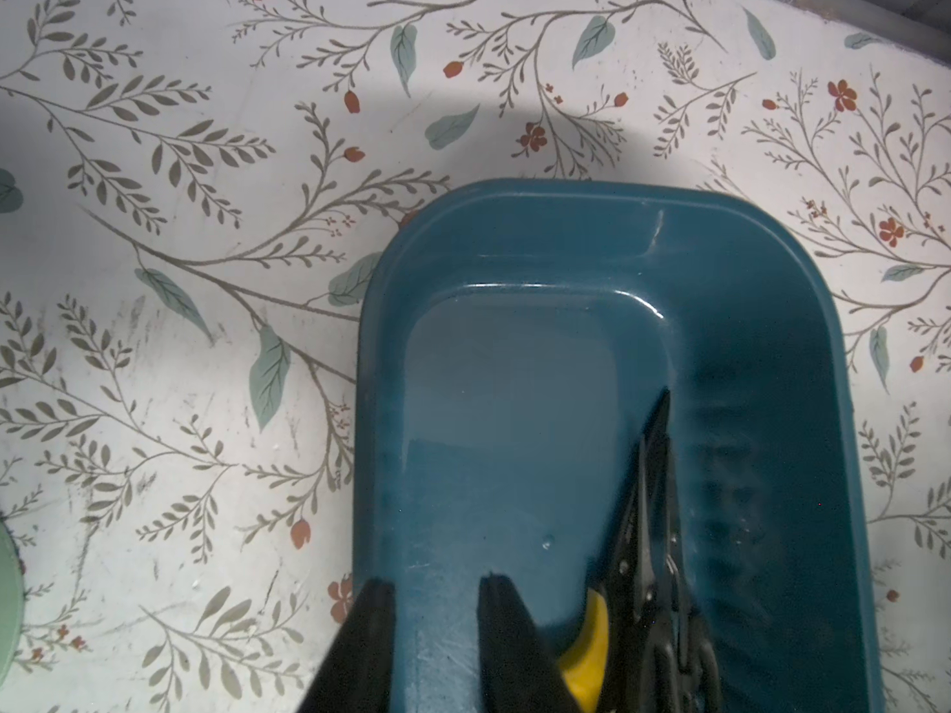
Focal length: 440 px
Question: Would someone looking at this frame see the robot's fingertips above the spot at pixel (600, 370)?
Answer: No.

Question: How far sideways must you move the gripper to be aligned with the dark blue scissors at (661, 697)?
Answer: 9cm right.

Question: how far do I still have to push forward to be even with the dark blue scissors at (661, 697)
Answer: Approximately 3cm.

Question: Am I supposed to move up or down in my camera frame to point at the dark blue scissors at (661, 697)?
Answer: Down.

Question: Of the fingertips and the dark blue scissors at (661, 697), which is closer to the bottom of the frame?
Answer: The dark blue scissors at (661, 697).

